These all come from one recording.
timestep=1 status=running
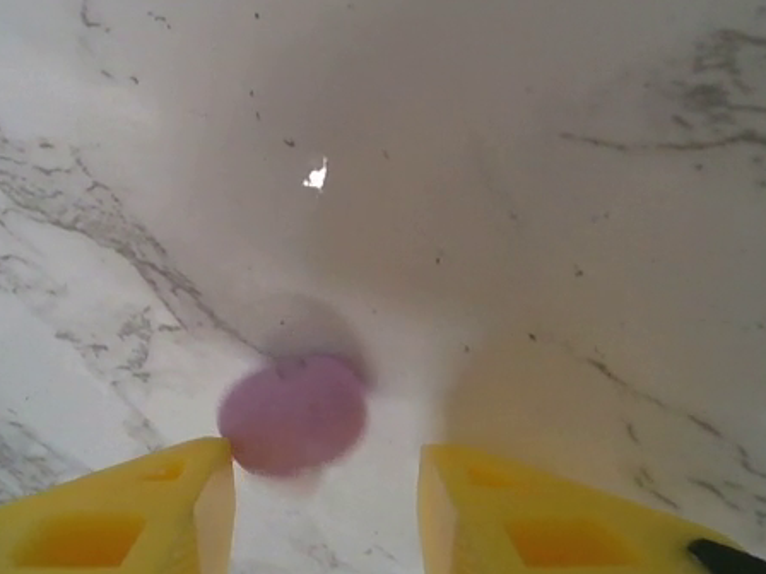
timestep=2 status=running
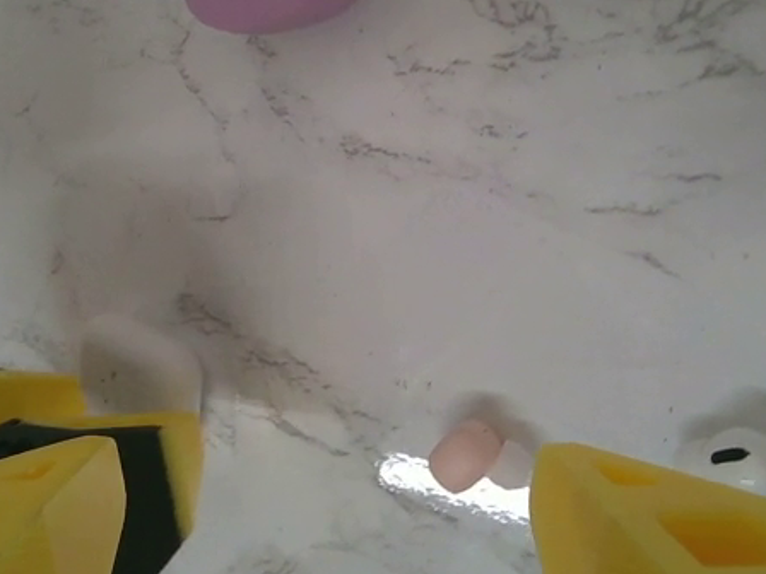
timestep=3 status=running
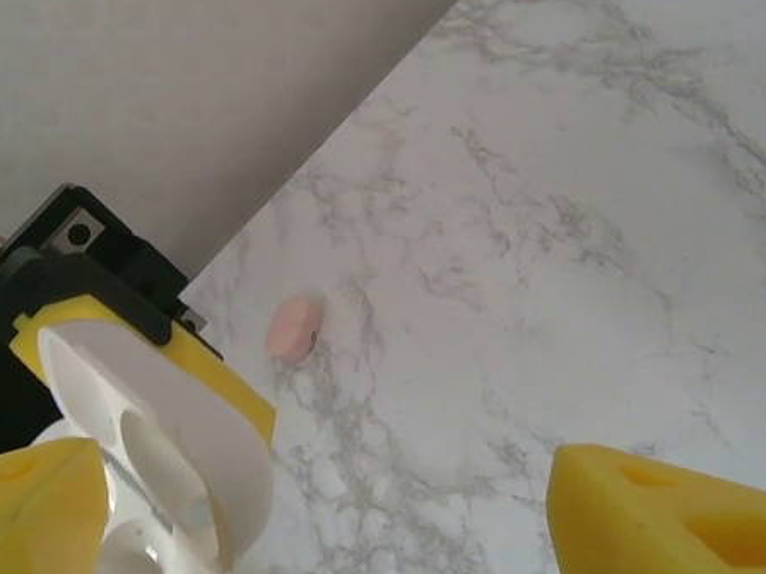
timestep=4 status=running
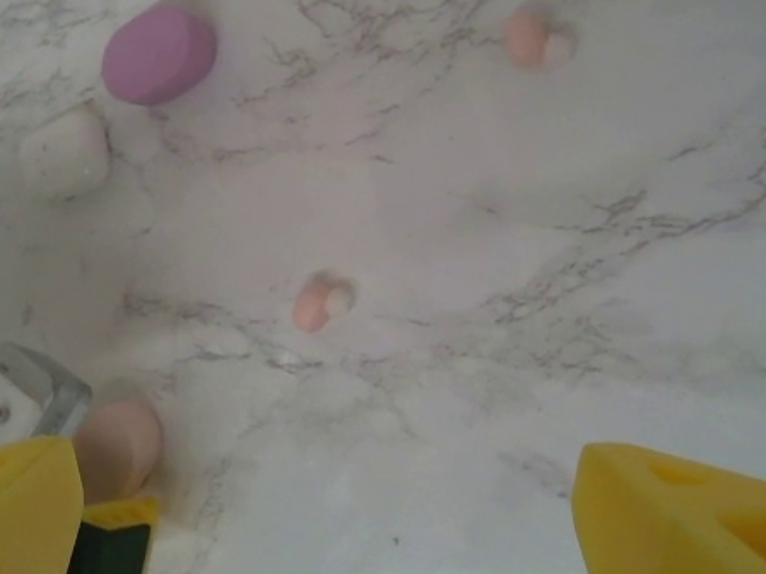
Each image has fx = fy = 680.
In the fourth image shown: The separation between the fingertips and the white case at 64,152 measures 30.8 cm.
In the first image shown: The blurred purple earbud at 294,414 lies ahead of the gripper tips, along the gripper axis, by 0.6 cm.
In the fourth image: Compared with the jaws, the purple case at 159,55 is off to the left.
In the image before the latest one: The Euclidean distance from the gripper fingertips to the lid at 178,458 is 2.2 cm.
